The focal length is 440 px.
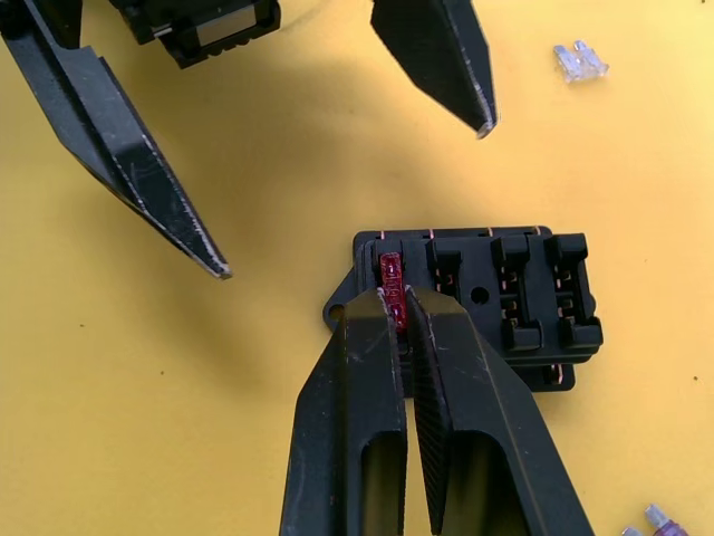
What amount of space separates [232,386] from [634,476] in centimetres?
12.0

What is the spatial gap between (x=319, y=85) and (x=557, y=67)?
100 millimetres

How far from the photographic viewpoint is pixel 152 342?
11.9 centimetres

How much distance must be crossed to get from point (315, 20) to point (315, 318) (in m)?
0.113

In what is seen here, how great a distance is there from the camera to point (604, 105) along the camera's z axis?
0.175m

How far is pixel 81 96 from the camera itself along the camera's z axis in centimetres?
9.2

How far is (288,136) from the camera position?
14.7 centimetres

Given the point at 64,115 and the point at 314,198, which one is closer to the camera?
the point at 64,115

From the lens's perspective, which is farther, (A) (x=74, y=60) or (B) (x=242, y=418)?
(B) (x=242, y=418)

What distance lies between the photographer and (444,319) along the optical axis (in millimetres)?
80

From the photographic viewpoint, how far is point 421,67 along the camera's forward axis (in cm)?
12.4

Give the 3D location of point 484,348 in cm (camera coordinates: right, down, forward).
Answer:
(2.1, 1.4, 7.3)

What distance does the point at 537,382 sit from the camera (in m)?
0.127

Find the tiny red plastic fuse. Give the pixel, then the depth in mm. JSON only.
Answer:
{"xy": [392, 277], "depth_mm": 120}

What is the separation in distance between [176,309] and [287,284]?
0.104ft

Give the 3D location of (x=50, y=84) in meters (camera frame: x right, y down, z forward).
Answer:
(-0.068, -0.039, 0.093)

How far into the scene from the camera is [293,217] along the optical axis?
0.139 meters
